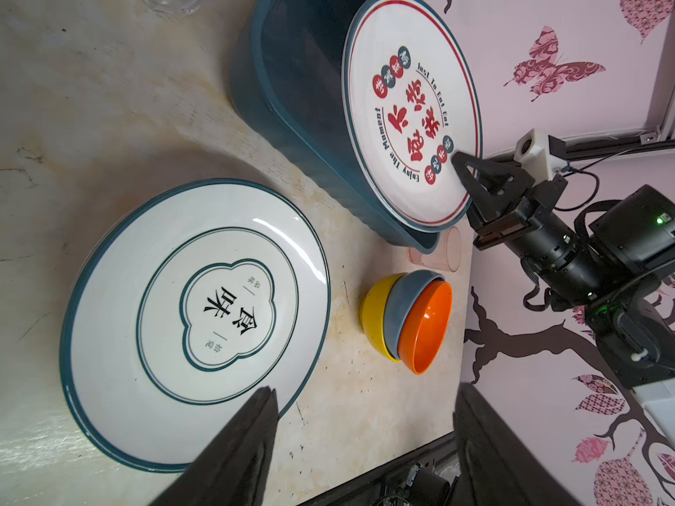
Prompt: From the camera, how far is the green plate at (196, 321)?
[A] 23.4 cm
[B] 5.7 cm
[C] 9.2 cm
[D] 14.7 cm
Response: [A] 23.4 cm

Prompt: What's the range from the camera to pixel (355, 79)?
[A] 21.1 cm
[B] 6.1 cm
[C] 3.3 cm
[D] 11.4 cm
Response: [A] 21.1 cm

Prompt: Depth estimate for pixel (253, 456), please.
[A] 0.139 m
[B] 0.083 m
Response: [B] 0.083 m

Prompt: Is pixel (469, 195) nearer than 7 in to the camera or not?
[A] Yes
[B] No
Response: [B] No

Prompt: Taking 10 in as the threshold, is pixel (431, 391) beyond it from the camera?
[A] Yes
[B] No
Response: [A] Yes

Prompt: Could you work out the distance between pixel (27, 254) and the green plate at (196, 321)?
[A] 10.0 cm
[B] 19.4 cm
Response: [A] 10.0 cm

